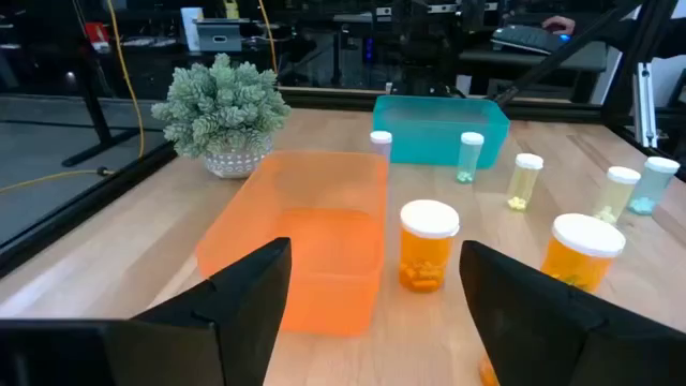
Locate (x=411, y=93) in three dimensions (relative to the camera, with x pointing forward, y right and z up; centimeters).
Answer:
(67.7, 12.7, 20.1)

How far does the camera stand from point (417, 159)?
1.654ft

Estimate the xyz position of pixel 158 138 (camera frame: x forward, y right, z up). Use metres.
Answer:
(2.948, -1.607, 0.494)

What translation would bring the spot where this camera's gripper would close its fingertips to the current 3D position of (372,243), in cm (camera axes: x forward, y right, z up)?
(23.5, 1.6, -2.8)

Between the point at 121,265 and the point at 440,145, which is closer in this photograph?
the point at 121,265

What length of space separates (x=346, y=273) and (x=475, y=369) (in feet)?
0.408

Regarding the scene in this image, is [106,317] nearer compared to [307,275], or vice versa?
[307,275]

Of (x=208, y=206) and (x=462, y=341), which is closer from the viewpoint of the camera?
(x=462, y=341)

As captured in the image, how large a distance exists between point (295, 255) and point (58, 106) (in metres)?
4.580

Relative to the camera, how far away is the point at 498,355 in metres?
0.083

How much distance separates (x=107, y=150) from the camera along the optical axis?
275.1cm

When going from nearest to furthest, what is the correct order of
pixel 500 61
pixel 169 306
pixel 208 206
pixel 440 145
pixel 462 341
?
pixel 169 306
pixel 462 341
pixel 208 206
pixel 440 145
pixel 500 61

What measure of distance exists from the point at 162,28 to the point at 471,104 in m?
2.364

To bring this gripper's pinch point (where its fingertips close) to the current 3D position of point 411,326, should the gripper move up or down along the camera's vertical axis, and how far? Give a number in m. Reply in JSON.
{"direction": "down", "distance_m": 0.078}

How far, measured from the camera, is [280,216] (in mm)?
387

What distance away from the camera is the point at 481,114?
54.8 cm

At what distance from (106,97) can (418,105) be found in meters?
3.619

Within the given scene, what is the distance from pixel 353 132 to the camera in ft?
2.053

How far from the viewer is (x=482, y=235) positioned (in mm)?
357

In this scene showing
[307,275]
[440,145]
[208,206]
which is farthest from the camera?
[440,145]

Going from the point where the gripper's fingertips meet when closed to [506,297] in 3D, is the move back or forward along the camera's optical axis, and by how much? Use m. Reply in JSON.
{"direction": "back", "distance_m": 0.030}

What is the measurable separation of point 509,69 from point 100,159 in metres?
2.835

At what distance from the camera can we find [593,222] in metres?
0.257

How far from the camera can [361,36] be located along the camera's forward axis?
1087 mm

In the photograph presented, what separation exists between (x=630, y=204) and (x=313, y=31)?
3045 mm

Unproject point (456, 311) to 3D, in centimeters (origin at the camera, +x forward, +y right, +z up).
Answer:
(27.0, 8.6, -9.0)

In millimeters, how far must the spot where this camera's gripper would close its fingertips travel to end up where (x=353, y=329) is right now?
160
